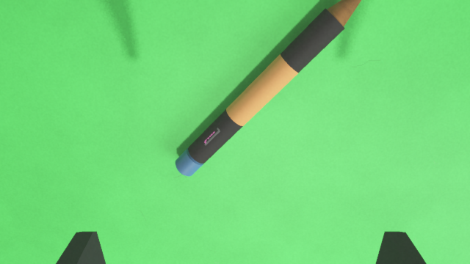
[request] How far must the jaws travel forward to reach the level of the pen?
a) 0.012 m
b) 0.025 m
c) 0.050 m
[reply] c) 0.050 m
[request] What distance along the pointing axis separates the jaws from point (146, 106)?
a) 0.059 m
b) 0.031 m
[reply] a) 0.059 m
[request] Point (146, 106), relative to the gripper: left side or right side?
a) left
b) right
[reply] a) left
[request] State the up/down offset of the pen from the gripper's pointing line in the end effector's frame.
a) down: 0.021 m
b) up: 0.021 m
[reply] b) up: 0.021 m
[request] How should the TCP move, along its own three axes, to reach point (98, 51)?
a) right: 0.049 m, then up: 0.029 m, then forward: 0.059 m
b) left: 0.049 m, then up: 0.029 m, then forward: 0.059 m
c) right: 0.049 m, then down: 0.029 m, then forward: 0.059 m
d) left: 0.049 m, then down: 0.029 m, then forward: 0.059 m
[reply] b) left: 0.049 m, then up: 0.029 m, then forward: 0.059 m
